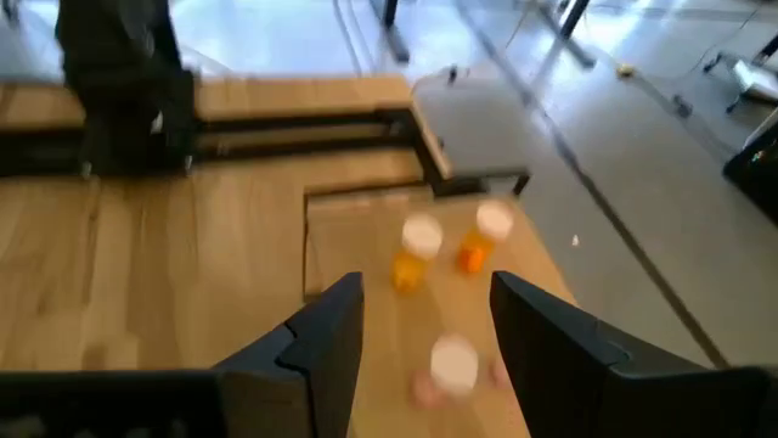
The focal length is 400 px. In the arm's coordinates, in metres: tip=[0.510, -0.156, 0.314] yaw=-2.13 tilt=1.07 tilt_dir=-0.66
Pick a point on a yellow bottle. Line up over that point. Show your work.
Yellow bottle: pixel (422, 232)
Spot straight below the gripper: below the image
Offset right in the image ≈ 0.025 m
Offset up in the image ≈ 0.103 m
Image right, in the arm's axes = (cos(yaw), sin(yaw)) = (cos(-2.13), sin(-2.13)) = (-0.531, -0.848)
Image up, in the arm's axes = (-sin(yaw), cos(yaw)) = (0.848, -0.531)
Move = offset right · image right + offset up · image up = 0.025 · (-0.531, -0.848) + 0.103 · (0.848, -0.531) = (0.074, -0.076) m
Goal = tip + move = (0.510, -0.156) + (0.074, -0.076) = (0.584, -0.232) m
Distance to move = √(0.074² + (-0.076)²) = 0.106 m
Already lined up (within 0.02 m)? 0.106 ≥ 0.02, so no
